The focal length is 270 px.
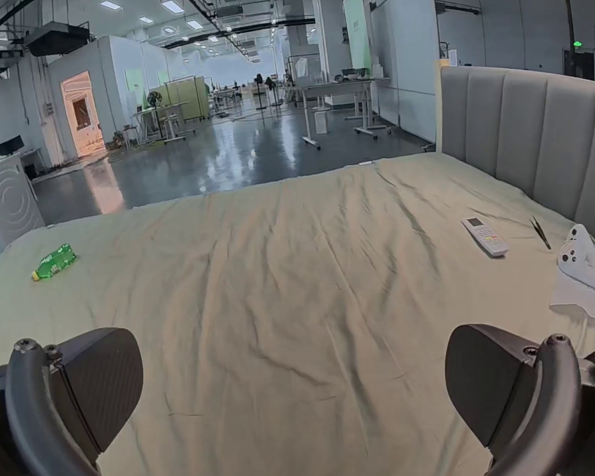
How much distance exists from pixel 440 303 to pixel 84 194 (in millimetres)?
4261

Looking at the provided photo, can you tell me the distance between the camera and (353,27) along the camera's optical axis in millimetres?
3243

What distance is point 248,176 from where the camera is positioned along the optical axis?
2.61m

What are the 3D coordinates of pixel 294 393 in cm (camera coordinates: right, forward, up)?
(-0.3, 32.4, -20.4)

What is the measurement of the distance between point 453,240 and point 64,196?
4.81 meters

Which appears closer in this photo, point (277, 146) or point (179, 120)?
point (277, 146)

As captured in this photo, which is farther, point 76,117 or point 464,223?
point 76,117

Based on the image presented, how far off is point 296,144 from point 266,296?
312.6cm

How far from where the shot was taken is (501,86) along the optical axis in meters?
0.56

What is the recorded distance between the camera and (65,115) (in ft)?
15.71

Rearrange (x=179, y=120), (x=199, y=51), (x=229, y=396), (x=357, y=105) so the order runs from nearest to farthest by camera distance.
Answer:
(x=229, y=396) → (x=357, y=105) → (x=179, y=120) → (x=199, y=51)

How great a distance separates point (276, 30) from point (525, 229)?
7.23m

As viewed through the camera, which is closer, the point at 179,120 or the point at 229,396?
the point at 229,396

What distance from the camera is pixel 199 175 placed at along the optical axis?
9.591ft

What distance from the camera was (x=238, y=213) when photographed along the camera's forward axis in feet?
2.54

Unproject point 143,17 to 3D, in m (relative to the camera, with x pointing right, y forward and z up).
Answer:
(-4.115, 4.737, 5.613)

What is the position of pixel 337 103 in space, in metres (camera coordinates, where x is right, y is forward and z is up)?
(0.856, 5.189, 2.799)

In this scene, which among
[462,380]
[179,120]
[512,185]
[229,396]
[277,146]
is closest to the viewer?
[462,380]

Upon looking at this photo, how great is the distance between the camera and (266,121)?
5.08 m

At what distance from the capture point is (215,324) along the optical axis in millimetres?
437

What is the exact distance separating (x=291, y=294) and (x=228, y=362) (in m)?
0.16

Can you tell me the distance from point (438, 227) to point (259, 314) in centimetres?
43.3

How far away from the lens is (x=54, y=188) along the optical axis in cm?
373.4
